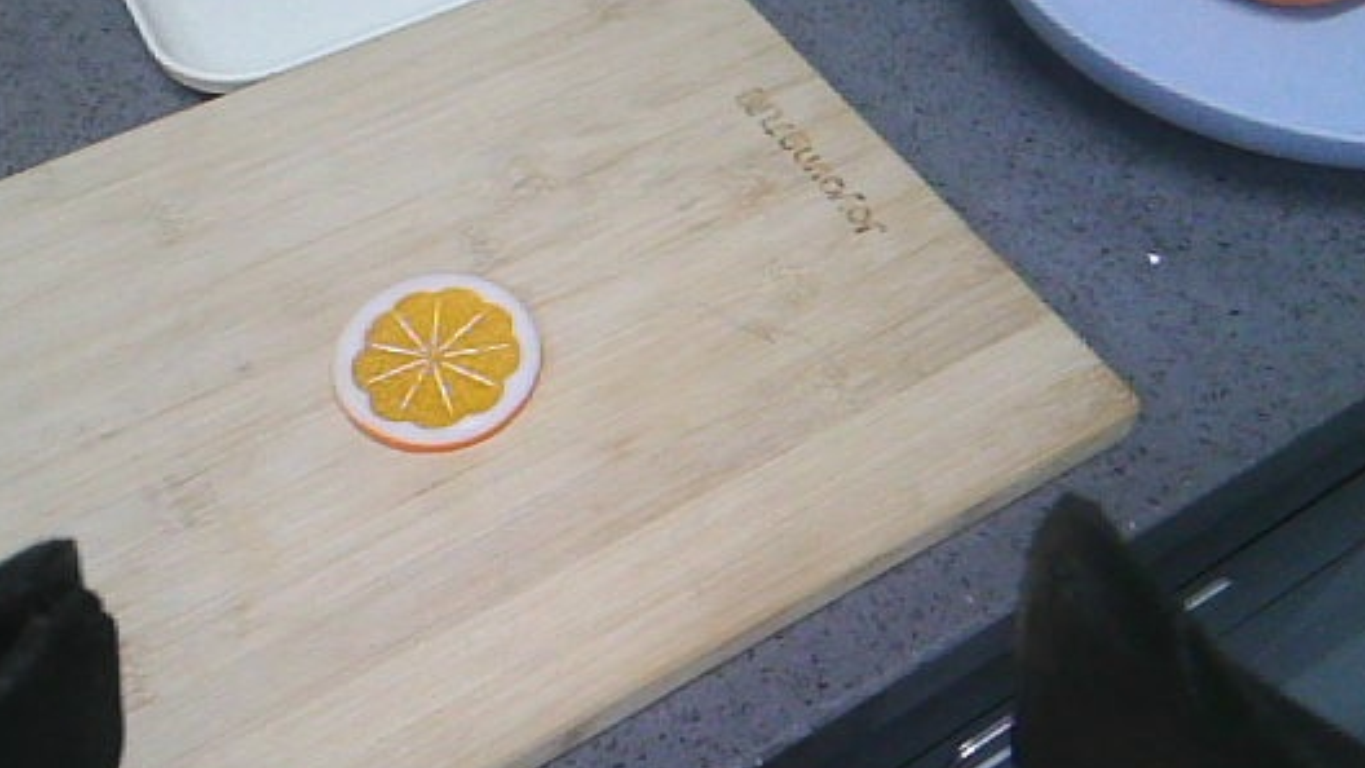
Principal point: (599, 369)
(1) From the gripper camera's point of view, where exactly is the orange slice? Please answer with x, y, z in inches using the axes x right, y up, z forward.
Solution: -1.8, 0.1, 13.8
